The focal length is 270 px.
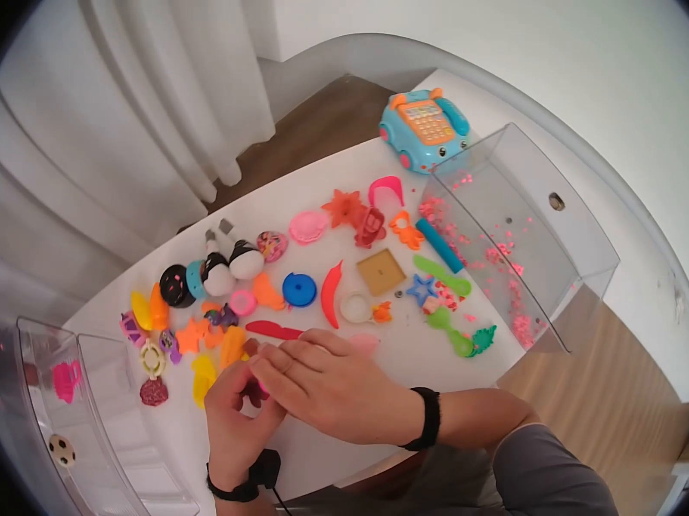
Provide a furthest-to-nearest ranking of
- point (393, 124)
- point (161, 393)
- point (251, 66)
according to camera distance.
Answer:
point (251, 66) > point (393, 124) > point (161, 393)

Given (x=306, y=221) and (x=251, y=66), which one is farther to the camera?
(x=251, y=66)

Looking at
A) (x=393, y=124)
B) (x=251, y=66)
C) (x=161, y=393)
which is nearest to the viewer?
(x=161, y=393)

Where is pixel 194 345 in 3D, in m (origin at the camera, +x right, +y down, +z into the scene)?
(-0.230, 0.134, 0.341)

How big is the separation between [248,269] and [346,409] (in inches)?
9.15

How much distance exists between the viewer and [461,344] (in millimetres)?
346

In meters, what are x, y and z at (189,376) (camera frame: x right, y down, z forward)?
(-0.233, 0.177, 0.318)

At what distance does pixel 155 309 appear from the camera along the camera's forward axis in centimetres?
33.7

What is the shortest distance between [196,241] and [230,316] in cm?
14.5

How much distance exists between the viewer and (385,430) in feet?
0.67

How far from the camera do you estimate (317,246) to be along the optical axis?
0.40 metres

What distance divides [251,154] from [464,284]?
131.3 cm

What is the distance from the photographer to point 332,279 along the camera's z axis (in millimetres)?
372

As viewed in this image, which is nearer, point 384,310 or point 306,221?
point 384,310

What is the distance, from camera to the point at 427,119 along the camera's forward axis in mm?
394

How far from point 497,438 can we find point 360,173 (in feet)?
1.53

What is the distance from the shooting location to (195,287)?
13.17 inches

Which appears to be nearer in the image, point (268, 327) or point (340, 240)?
point (268, 327)

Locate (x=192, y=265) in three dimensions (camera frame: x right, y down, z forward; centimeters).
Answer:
(-22.4, 1.1, 34.4)

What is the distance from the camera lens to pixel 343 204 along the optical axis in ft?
1.36

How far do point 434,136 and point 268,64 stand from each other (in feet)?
4.58

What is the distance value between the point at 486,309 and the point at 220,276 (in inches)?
15.74

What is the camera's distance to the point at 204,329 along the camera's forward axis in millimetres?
350
